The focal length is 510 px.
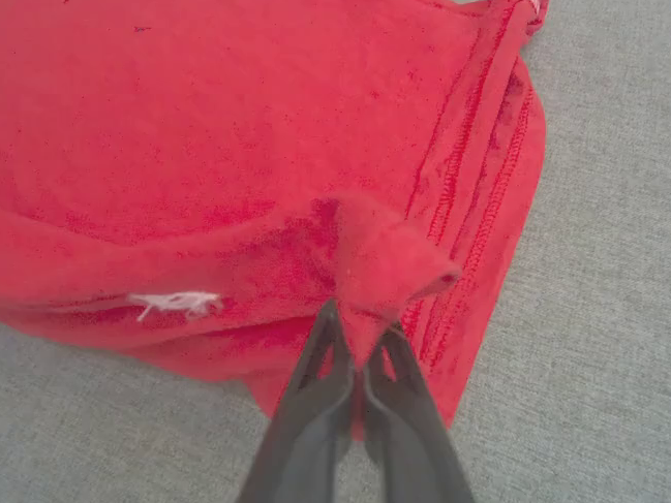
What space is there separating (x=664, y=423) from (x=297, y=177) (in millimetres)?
164

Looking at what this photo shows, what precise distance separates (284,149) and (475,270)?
99mm

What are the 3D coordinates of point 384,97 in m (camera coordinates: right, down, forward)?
(0.024, -0.073, 0.246)

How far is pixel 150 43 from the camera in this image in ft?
0.914

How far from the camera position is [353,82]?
0.253 metres

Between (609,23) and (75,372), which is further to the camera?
(609,23)

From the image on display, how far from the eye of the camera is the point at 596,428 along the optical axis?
0.166m

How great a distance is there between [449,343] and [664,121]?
15.4 cm

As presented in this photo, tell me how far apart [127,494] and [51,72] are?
0.218 metres

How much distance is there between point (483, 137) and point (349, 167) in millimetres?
58

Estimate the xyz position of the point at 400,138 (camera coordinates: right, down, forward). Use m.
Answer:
(0.030, -0.050, 0.231)

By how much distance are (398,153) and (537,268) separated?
7.6 cm

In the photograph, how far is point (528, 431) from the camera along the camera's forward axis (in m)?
0.168

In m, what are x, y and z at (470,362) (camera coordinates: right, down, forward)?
(0.047, 0.038, 0.176)

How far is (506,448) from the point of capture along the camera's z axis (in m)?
0.166

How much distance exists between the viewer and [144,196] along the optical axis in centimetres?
22.4

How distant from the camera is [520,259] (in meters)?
0.199

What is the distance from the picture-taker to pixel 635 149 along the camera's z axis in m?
0.226

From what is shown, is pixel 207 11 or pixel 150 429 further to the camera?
pixel 207 11

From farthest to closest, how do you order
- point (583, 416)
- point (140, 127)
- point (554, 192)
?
1. point (140, 127)
2. point (554, 192)
3. point (583, 416)

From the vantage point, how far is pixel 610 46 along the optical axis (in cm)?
26.8

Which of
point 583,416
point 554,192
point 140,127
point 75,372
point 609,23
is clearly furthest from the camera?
point 609,23

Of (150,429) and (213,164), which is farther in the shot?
(213,164)
